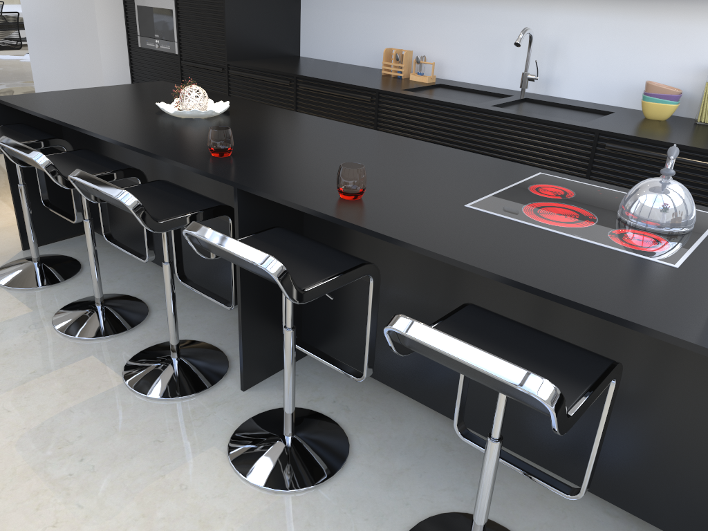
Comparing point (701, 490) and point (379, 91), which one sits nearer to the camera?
point (701, 490)

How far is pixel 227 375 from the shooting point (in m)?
2.51

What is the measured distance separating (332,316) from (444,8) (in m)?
2.92

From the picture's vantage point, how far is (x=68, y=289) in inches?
122

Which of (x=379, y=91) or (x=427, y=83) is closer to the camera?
(x=379, y=91)

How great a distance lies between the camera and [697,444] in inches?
64.4

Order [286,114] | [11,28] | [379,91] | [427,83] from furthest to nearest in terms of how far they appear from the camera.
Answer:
[11,28] > [427,83] > [379,91] > [286,114]

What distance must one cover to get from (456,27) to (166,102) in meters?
2.23

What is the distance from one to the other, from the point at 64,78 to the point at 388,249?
5228mm

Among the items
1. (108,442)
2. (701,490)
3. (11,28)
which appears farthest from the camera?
(11,28)

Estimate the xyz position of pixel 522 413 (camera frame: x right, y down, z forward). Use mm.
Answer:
(542, 475, 1974)

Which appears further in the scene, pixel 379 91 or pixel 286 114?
pixel 379 91

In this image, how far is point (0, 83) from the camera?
26.9 feet

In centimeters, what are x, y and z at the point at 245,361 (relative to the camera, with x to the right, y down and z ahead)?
(-42, 37, 237)

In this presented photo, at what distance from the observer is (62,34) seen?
5.82 metres

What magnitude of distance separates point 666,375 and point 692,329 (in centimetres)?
39

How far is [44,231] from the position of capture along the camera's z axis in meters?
3.55

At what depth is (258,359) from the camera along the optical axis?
2.43 m

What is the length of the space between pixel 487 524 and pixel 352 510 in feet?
1.36

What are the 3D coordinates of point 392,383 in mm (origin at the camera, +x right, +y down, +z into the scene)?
(145, 447, 2324)

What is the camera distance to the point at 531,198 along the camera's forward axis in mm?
2056

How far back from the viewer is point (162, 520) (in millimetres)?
1831

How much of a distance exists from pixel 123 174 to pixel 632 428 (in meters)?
2.08
